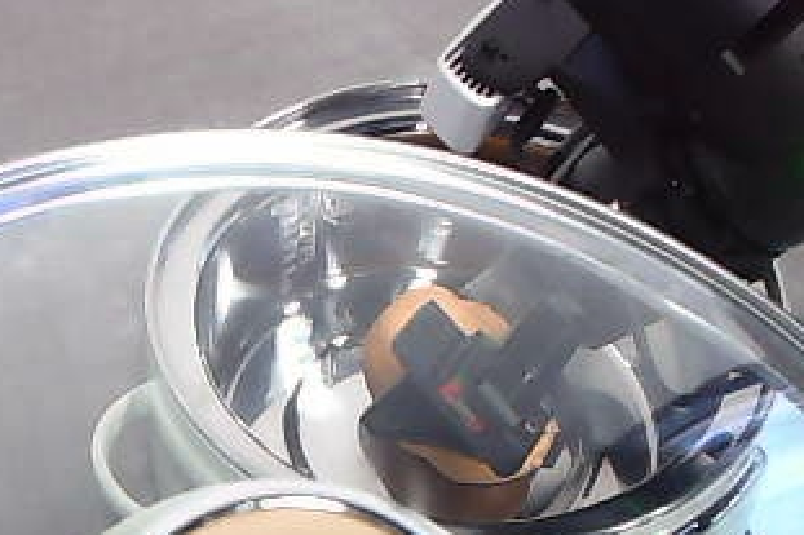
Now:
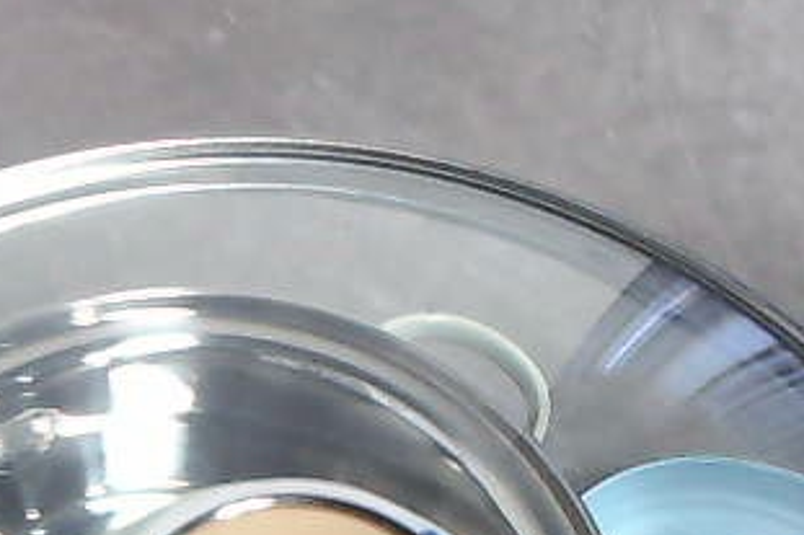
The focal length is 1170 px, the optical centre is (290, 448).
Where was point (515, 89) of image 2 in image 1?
out of view
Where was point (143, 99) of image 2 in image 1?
[485, 0]
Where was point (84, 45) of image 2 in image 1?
out of view
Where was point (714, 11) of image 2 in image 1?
out of view
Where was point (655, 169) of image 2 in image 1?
out of view
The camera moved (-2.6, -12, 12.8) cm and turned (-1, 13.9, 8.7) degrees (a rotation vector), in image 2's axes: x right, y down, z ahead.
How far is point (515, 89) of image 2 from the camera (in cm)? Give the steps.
In image 1: out of view, so can't triangulate
Estimated depth ~ 69.0 cm
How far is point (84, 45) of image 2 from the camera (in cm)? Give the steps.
In image 1: out of view, so can't triangulate
Estimated depth ~ 67.7 cm
